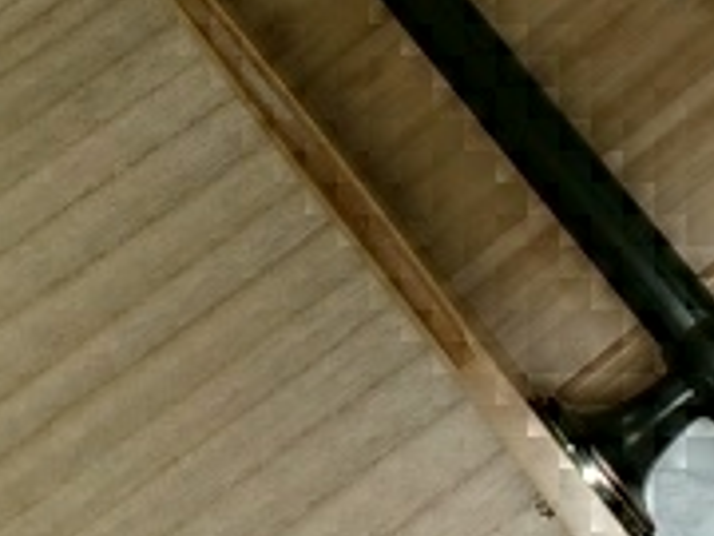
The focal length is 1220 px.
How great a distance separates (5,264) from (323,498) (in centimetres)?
14.5

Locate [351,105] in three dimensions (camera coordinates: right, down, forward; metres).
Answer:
(-0.002, -0.059, 0.442)

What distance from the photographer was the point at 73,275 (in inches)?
17.93

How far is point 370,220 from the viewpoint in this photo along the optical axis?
0.347 m

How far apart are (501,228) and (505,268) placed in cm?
1.4

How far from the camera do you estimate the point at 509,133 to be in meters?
0.369

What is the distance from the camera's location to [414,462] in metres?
0.426

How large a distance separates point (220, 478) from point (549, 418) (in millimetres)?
145

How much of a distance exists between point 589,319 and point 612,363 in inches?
0.66

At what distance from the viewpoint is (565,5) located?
0.429m

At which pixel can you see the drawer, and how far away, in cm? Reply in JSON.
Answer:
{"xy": [5, 375], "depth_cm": 45.8}

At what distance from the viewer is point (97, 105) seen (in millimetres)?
459

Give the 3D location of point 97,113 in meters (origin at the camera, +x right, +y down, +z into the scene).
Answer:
(-0.095, -0.057, 0.459)

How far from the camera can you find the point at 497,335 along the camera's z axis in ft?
1.393

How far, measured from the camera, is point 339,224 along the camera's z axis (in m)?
0.348
